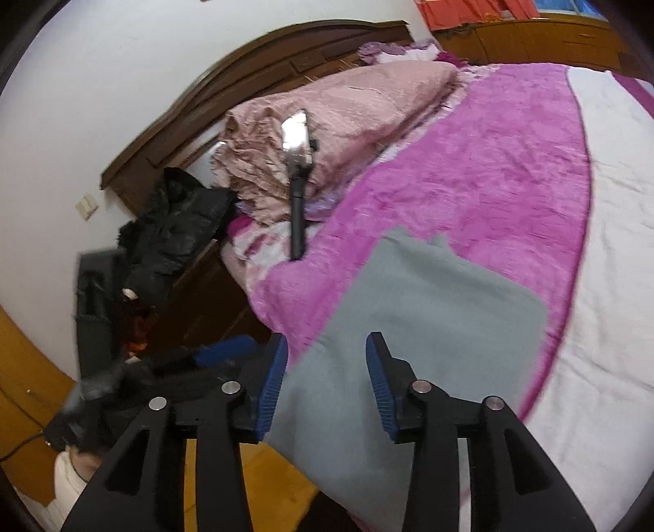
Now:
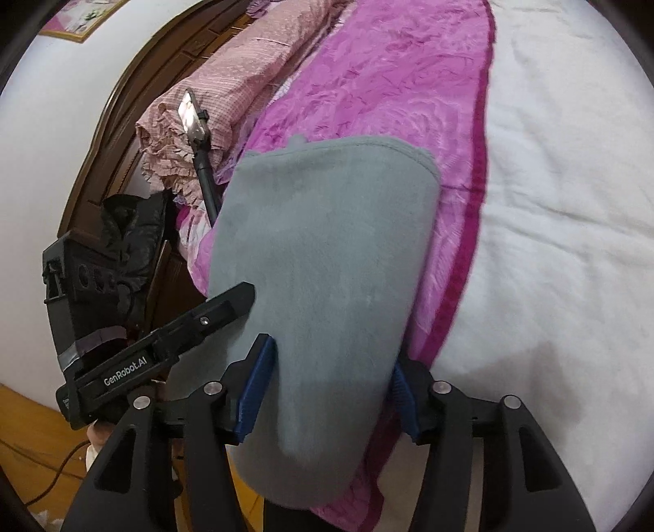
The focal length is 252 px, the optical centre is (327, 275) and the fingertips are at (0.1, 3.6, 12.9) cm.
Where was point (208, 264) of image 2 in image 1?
[293, 301]
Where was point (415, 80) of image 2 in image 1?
[532, 229]
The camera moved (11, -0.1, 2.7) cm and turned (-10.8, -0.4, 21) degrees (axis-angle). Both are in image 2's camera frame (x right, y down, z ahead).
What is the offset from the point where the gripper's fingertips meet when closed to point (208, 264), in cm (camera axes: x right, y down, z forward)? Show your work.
Match in image 1: (293, 301)
Lens distortion: too large to triangulate
Depth ≈ 28.8 cm
Right of the camera ≈ -14.8 cm
Down from the camera ≈ -1.3 cm
Offset = (right, down, depth) − fingertips = (-14.8, -1.3, 28.8) − (0.1, 3.6, 12.9) = (-14.9, -4.9, 15.9) cm
Between the fingers? no
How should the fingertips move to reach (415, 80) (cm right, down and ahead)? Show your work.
Match in image 1: (532, 229)
Lens distortion: too large to triangulate
Depth ≈ 15.3 cm
Right of the camera ≈ 7.3 cm
Down from the camera ≈ -16.0 cm
Offset = (right, down, depth) − fingertips = (7.3, -16.0, 15.3) − (0.1, 3.6, 12.9) = (7.2, -19.6, 2.4) cm
Between the fingers? no
